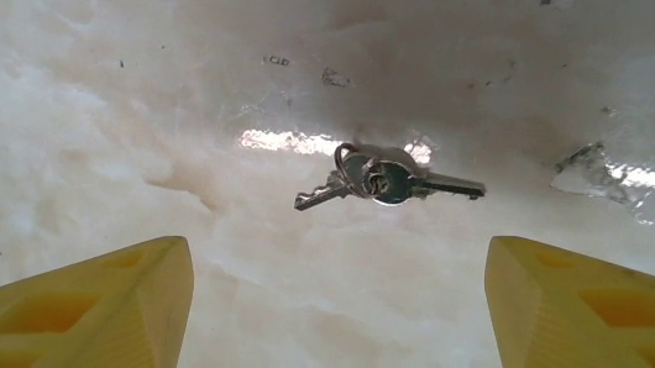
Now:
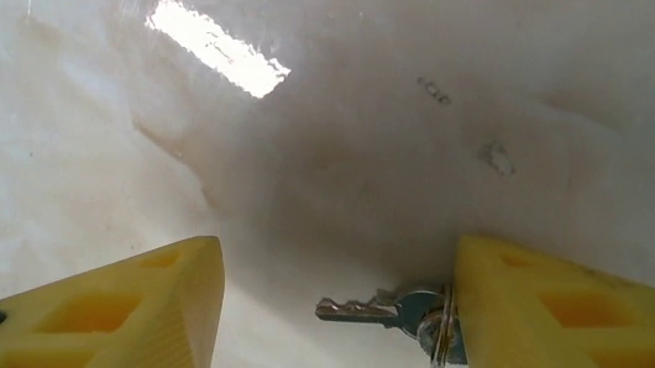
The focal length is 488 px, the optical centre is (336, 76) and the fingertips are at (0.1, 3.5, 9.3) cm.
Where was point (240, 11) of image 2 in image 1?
[156, 80]
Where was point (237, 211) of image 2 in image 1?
[228, 202]
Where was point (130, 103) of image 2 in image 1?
[136, 170]
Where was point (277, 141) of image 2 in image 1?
[217, 143]
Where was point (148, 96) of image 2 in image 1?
[143, 159]
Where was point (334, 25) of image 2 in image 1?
[203, 55]
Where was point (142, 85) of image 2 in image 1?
[137, 155]
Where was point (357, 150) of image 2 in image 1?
[260, 120]
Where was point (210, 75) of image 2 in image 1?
[165, 126]
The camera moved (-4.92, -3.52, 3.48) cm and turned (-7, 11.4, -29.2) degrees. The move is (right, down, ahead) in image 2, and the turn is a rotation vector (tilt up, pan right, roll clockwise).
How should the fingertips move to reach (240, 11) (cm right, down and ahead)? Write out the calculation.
Match in image 1: (156, 80)
Lens distortion: small
Corrected for the turn = (156, 80) rotated by (7, -11.4, 29.2) degrees = (75, -105)
Parallax in x = 75 - 240 = -165 px
Pixels from centre = 75 - 336 = -261 px
Depth = (focal length * move right - pixels from centre * move ahead) / parallax = (488 * (-4.92) - (-261) * 3.48) / (-165) = (-2400.96 - (-908.28)) / (-165) = -1492.68 / (-165) = 9.0 cm
Right of the camera = (x - centre x) * depth / focal length = (240 - 336) * 9.0 / 488 = -1.8 cm
Down from the camera = (y - centre y) * depth / focal length = (11 - 76) * 9.0 / 488 = -1.2 cm
From the fingertips = (right, down, depth) - fingertips = (-1.8, -1.2, 9.0) - (0.1, 3.5, 9.3) = (-1.9, -4.7, -0.3) cm
If I closed now, would that point be between the fingertips? no
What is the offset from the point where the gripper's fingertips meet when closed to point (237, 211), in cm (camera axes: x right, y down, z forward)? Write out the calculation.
Match in image 1: (228, 202)
Lens distortion: small
Corrected for the turn = (228, 202) rotated by (7, -11.4, 29.2) degrees = (90, 52)
Parallax in y = 52 - 211 = -159 px
Pixels from centre = 52 - 76 = -24 px
Depth = (focal length * move down - pixels from centre * move ahead) / parallax = (488 * (-3.52) - (-24) * 3.48) / (-159) = (-1717.76 - (-83.52)) / (-159) = -1634.24 / (-159) = 10.3 cm
Right of the camera = (x - centre x) * depth / focal length = (237 - 336) * 10.3 / 488 = -2.1 cm
Down from the camera = (y - centre y) * depth / focal length = (211 - 76) * 10.3 / 488 = 2.8 cm
From the fingertips = (right, down, depth) - fingertips = (-2.1, 2.8, 10.3) - (0.1, 3.5, 9.3) = (-2.2, -0.7, 1.0) cm
If I closed now, would that point be between the fingertips? maybe
